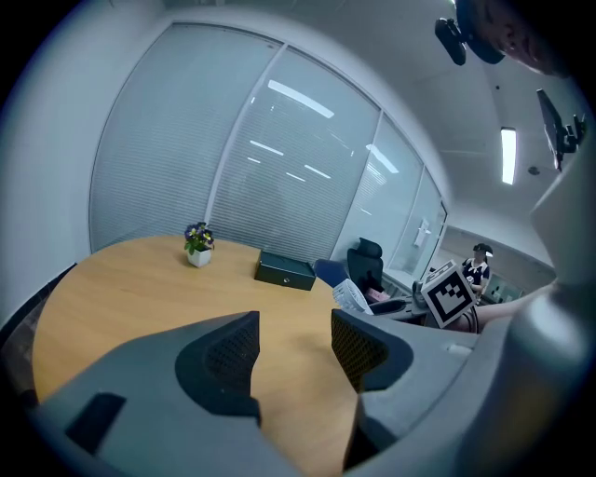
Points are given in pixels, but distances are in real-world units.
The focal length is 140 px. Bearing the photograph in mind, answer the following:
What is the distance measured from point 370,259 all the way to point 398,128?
1586 mm

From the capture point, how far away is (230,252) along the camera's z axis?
0.674 m

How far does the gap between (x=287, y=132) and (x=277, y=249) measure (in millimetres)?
896

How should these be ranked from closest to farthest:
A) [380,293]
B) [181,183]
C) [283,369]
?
[283,369] < [181,183] < [380,293]

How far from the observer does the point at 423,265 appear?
230.8 cm

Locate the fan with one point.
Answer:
(353, 295)

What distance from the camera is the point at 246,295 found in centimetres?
42.9

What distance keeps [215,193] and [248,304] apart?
0.793 m

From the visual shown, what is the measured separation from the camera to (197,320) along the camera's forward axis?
0.269m

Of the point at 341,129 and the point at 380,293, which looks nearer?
the point at 341,129

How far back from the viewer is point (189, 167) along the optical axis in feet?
2.435

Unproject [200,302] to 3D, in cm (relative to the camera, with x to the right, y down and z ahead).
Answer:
(-25.8, 17.1, 32.3)

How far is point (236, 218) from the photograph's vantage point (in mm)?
957

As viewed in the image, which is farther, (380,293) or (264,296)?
(380,293)

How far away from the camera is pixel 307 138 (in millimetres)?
942

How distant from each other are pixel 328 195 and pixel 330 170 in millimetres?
203

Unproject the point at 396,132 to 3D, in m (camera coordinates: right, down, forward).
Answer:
(1.157, -1.232, 1.192)

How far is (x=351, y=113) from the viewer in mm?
973
